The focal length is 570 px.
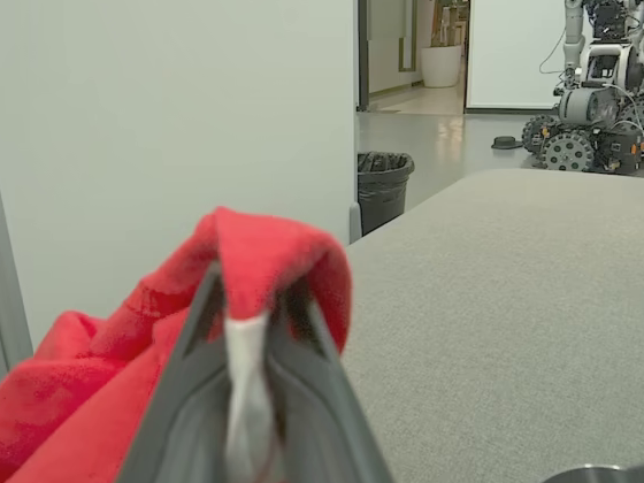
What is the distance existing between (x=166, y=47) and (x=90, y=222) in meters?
0.305

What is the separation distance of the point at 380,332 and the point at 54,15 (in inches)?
22.81

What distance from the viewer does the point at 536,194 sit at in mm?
1015

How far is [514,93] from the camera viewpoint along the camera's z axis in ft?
11.413

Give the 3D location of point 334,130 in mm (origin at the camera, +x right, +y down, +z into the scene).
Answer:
(27, -259, 1341)

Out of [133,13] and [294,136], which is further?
[294,136]

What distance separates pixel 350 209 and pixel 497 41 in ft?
7.886

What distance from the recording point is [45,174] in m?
0.732

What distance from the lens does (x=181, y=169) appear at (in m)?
0.950

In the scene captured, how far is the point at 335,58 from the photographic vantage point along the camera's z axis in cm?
129.5

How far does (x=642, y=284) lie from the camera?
2.280 feet

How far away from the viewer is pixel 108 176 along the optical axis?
2.695 ft

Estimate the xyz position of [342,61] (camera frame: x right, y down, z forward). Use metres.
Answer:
(0.045, -0.413, 1.320)

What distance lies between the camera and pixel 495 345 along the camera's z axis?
571 millimetres

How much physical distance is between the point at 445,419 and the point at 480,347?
11.4 cm

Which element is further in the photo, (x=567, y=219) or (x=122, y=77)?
(x=567, y=219)

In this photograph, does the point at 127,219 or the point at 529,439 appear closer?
the point at 529,439
